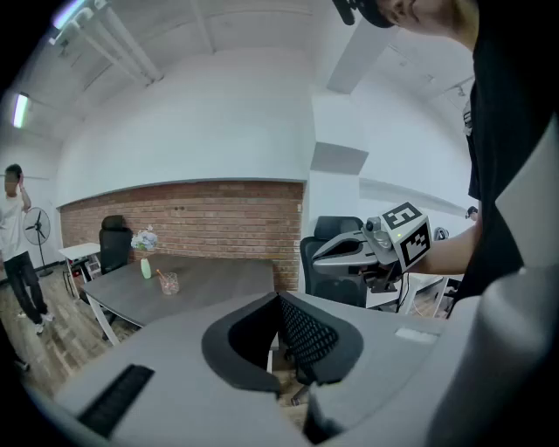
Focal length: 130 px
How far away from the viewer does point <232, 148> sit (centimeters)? I'd estimate 89.7 cm.
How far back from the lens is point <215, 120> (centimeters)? Around 86.0 cm.
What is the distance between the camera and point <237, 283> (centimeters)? The depth is 71.4 cm.
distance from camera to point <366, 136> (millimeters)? That's 745 mm.
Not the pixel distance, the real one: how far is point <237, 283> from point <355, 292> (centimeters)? About 75.5 cm apart.
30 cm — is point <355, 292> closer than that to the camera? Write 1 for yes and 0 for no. 0
